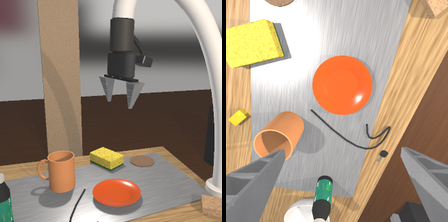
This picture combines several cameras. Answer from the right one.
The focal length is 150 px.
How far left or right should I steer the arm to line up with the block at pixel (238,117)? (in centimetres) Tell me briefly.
26.6cm left, approximately.
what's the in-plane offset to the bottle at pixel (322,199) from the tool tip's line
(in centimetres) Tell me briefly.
Go 5.3cm left and 27.9cm down.
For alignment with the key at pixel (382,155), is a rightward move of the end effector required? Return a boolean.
True
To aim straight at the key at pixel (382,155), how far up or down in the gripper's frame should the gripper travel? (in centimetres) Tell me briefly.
You need 20.1cm down.
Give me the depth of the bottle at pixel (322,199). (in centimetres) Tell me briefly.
40.0cm or so.
